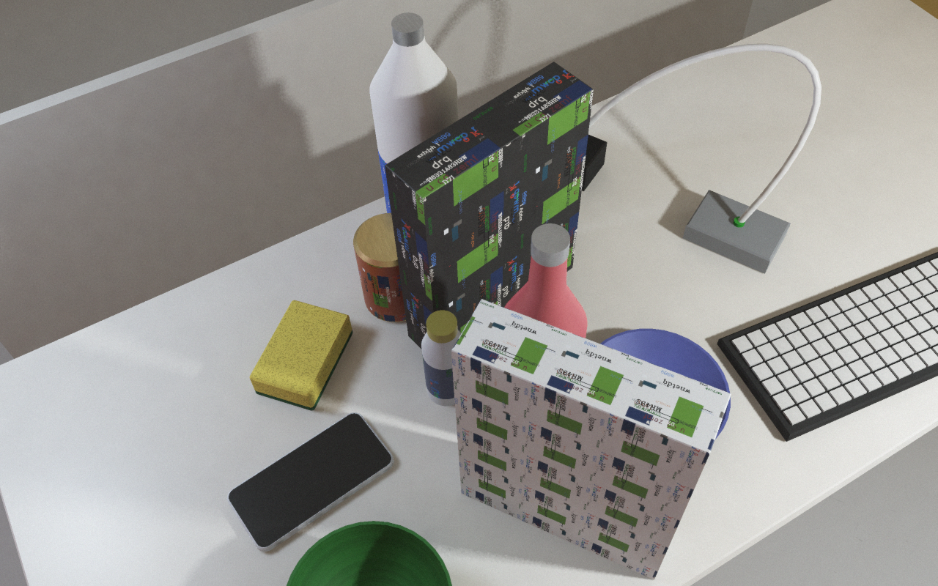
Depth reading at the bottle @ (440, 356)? Somewhere near 878 millimeters.
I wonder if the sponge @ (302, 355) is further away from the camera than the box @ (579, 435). yes
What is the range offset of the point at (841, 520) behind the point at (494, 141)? Roughly 712 millimeters.
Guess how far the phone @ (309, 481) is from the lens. About 897 millimeters.
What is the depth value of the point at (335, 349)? Maybe 967 millimeters.
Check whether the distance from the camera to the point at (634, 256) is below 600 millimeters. no
